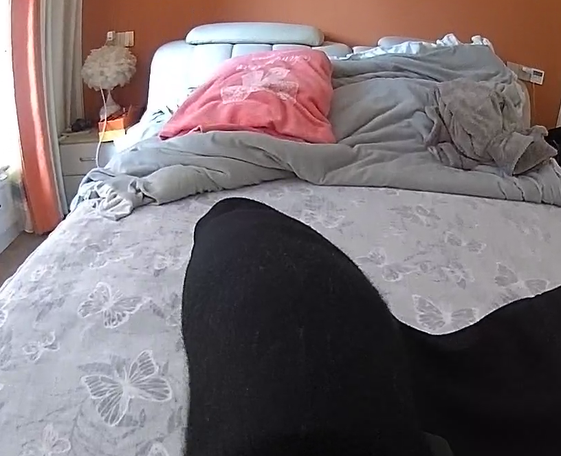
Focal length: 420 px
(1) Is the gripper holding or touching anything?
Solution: No gripper can be seen in the photo, so nothing is shown being held.
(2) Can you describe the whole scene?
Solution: A bed with a pale butterfly-patterned cover fills most of the view, with rumpled grey bedding and a pink item with a white butterfly design near the headboard. Something covered in black fabric is in the foreground. Behind the bed is an orange wall, with a nightstand and a fluffy white lamp to the left, next to a curtained window.
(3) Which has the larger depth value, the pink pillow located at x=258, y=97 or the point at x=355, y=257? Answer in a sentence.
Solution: The farther one is the pink pillow located at x=258, y=97.
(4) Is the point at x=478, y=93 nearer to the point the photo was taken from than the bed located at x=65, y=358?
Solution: No
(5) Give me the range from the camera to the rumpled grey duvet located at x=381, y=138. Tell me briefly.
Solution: About 148 centimeters from the camera.
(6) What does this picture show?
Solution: It shows an unmade bed in a bedroom with an orange wall, with a black fabric-covered shape in the foreground.
